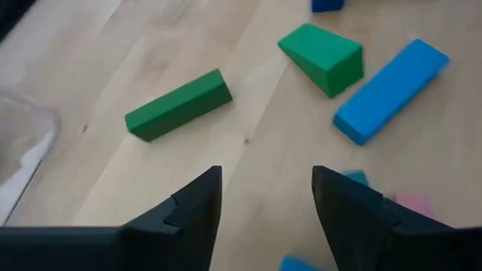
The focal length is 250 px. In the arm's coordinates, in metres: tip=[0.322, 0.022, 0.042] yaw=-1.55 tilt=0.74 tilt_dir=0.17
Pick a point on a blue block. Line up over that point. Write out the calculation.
Blue block: at (365, 113)
Where the gripper would land: (269, 197)
Gap right in the image ≈ 0.061 m
Gap up in the image ≈ 0.047 m
Image right, in the arm's axes = (cos(yaw), sin(yaw)) = (cos(-1.55), sin(-1.55)) = (0.021, -1.000)
Image up, in the arm's axes = (-sin(yaw), cos(yaw)) = (1.000, 0.021)
Move = gap right · image right + gap up · image up = 0.061 · (0.021, -1.000) + 0.047 · (1.000, 0.021) = (0.048, -0.060) m
Goal = tip + move = (0.322, 0.022) + (0.048, -0.060) = (0.370, -0.038) m
Length of the move = √(0.048² + (-0.060)²) = 0.077 m
Already lined up (within 0.02 m)? 0.077 ≥ 0.02, so no
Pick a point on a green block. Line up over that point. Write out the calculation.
Green block: at (327, 55)
Where the gripper would land: (269, 197)
Gap right in the image ≈ 0.042 m
Gap up in the image ≈ 0.086 m
Image right, in the arm's axes = (cos(yaw), sin(yaw)) = (cos(-1.55), sin(-1.55)) = (0.021, -1.000)
Image up, in the arm's axes = (-sin(yaw), cos(yaw)) = (1.000, 0.021)
Move = gap right · image right + gap up · image up = 0.042 · (0.021, -1.000) + 0.086 · (1.000, 0.021) = (0.087, -0.040) m
Goal = tip + move = (0.322, 0.022) + (0.087, -0.040) = (0.409, -0.018) m
Length of the move = √(0.087² + (-0.040)²) = 0.096 m
Already lined up (within 0.02 m)? 0.096 ≥ 0.02, so no
